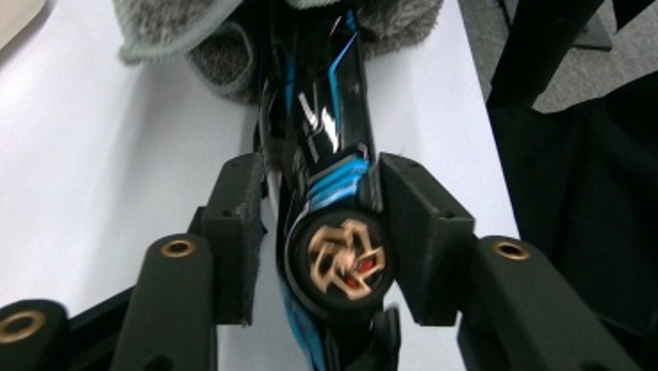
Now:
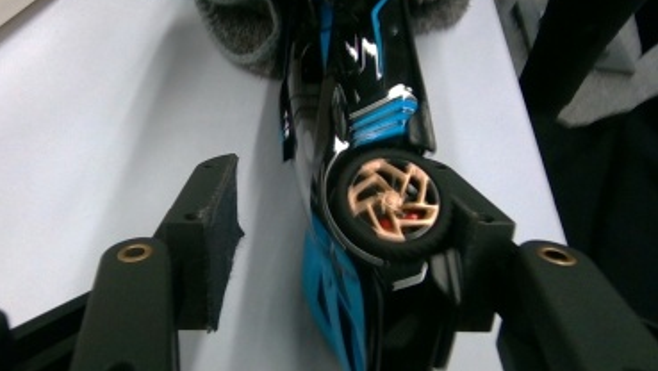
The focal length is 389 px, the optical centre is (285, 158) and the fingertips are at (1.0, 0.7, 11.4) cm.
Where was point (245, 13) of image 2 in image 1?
[221, 40]
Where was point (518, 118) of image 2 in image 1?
[482, 134]
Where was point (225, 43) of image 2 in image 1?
[205, 72]
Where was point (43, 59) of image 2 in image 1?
[30, 95]
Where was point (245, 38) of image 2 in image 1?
[223, 65]
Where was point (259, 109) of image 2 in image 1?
[239, 136]
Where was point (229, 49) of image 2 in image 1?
[208, 78]
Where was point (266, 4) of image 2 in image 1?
[241, 35]
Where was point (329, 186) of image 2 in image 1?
[291, 248]
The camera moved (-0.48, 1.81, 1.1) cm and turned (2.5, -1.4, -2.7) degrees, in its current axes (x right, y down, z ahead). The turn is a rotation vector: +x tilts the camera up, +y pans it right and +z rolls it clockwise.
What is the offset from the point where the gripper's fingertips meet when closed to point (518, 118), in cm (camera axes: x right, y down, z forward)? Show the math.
Same point in image 1: (482, 134)
Lens distortion: small
Corrected for the turn = (482, 134) rotated by (-2.5, 1.4, 2.7) degrees = (494, 160)
Shift in y = 160 - 118 = 42 px
Pixels from centre = 160 - 158 = 2 px
Depth = (focal length * move down - pixels from centre * move ahead) / shift = (389 * 1.81 - 2 * 1.1) / 42 = (704.09 - 2.2) / 42 = 701.89 / 42 = 16.7 cm
Right of the camera = (x - centre x) * depth / focal length = (518 - 285) * 16.7 / 389 = 10.0 cm
Down from the camera = (y - centre y) * depth / focal length = (118 - 158) * 16.7 / 389 = -1.7 cm
Offset = (right, down, depth) - fingertips = (10.0, -1.7, 16.7) - (1.0, 0.7, 11.4) = (9.0, -2.4, 5.3) cm
Would closing now pinch that exact spot? no
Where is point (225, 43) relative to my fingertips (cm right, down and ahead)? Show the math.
Same point in image 1: (205, 72)
Lens distortion: small
Corrected for the turn = (205, 72) rotated by (-2.5, 1.4, 2.7) degrees = (219, 87)
Shift in y = 87 - 43 = 44 px
Pixels from centre = 87 - 158 = -71 px
Depth = (focal length * move down - pixels from centre * move ahead) / shift = (389 * 1.81 - (-71) * 1.1) / 44 = (704.09 - (-78.1)) / 44 = 782.19 / 44 = 17.8 cm
Right of the camera = (x - centre x) * depth / focal length = (225 - 285) * 17.8 / 389 = -2.7 cm
Down from the camera = (y - centre y) * depth / focal length = (43 - 158) * 17.8 / 389 = -5.3 cm
Offset = (right, down, depth) - fingertips = (-2.7, -5.3, 17.8) - (1.0, 0.7, 11.4) = (-3.7, -6.0, 6.4) cm
Would closing now pinch that exact spot? no
